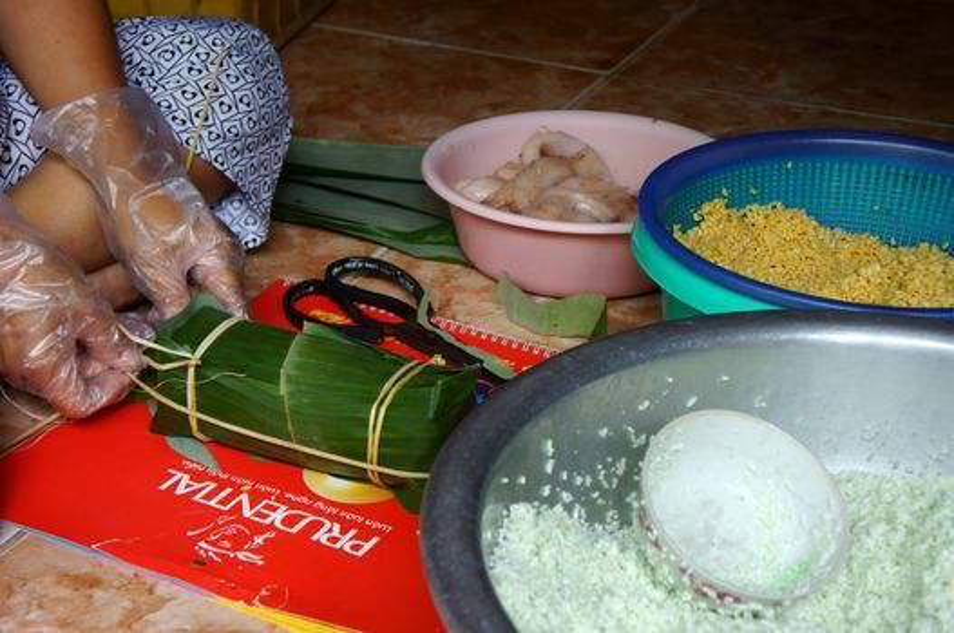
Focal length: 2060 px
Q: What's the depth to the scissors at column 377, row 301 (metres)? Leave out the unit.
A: 1.407
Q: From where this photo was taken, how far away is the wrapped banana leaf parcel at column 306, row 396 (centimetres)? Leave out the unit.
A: 124.9
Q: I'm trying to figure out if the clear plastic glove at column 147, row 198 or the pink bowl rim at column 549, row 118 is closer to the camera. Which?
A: clear plastic glove
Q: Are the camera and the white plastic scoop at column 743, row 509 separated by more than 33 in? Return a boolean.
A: True
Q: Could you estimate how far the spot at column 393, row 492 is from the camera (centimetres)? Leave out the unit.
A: 127.4
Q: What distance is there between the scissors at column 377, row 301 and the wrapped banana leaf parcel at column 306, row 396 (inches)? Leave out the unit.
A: 6.8
